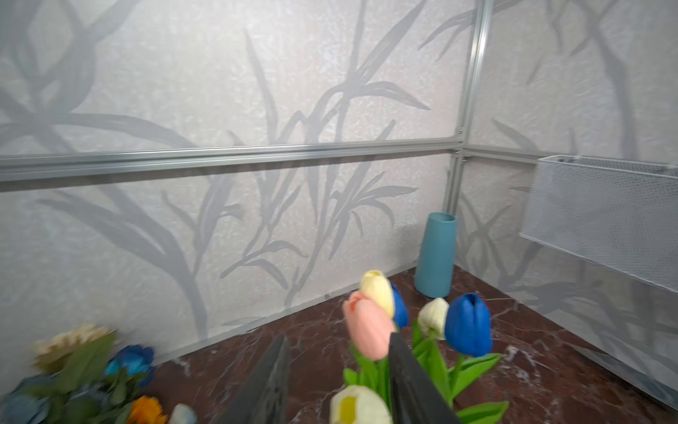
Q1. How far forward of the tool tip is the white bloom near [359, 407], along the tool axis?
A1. About 0.8cm.

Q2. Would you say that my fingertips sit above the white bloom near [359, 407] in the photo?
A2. Yes.

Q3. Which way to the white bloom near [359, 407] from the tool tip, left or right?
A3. Right.

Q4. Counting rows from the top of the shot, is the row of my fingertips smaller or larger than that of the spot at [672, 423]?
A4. Smaller.

